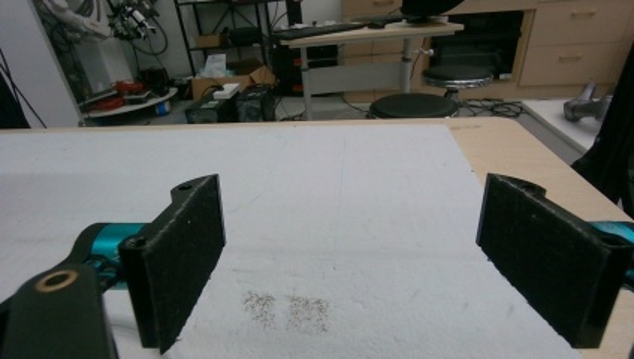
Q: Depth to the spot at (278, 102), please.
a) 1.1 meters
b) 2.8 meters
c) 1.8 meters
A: b) 2.8 meters
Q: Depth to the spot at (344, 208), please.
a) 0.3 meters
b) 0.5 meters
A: a) 0.3 meters
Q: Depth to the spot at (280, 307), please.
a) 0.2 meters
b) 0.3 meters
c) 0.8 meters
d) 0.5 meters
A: a) 0.2 meters
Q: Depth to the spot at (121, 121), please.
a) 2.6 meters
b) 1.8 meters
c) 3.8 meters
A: a) 2.6 meters
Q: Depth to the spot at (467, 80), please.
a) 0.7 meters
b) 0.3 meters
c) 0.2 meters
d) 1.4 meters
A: d) 1.4 meters
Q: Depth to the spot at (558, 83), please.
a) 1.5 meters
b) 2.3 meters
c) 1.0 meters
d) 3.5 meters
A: b) 2.3 meters
